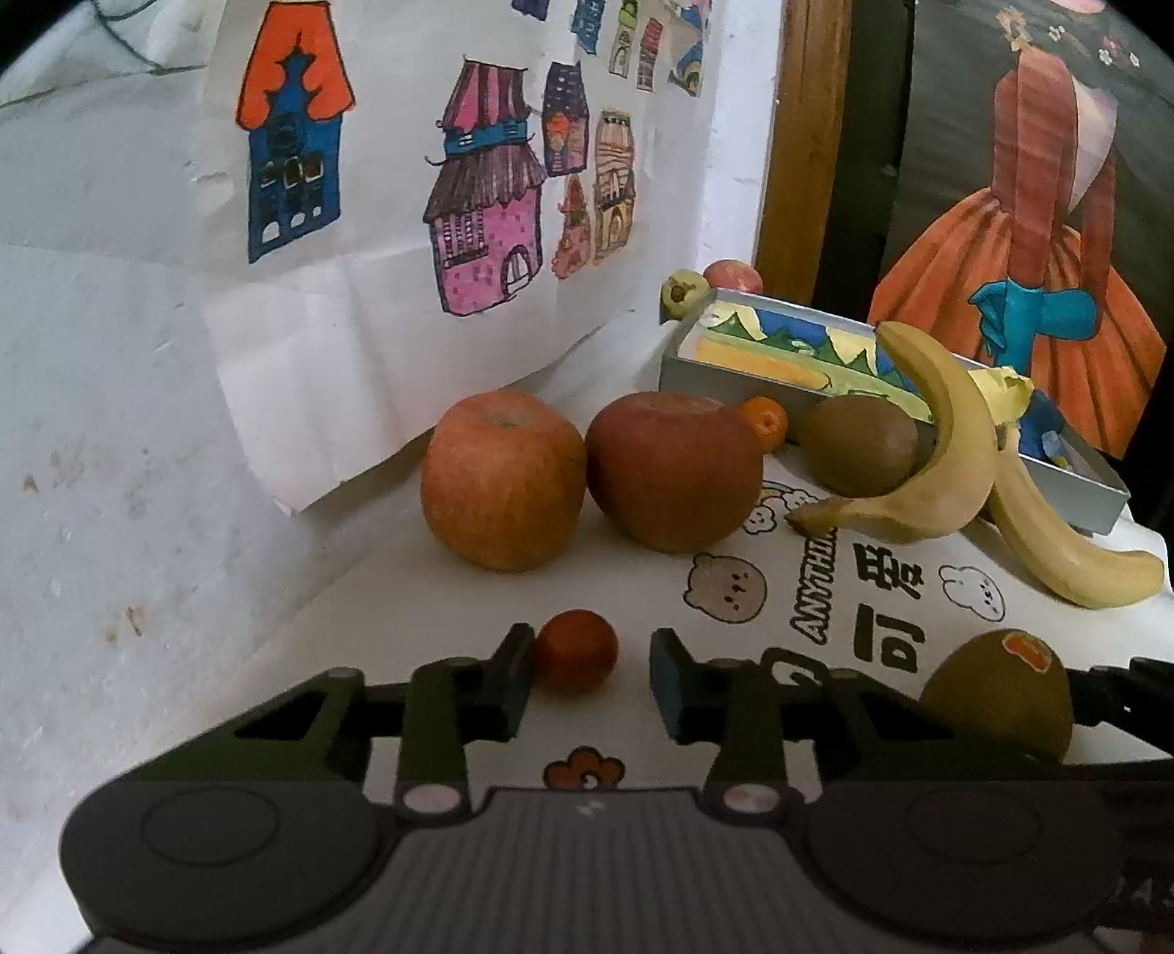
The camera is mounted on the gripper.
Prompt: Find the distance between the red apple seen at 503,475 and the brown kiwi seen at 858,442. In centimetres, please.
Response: Just about 18.1 centimetres.

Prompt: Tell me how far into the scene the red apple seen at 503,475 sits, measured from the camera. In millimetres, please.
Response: Depth: 171 millimetres.

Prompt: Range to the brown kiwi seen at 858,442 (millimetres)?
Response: About 249 millimetres from the camera.

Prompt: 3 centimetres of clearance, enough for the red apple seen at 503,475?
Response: no

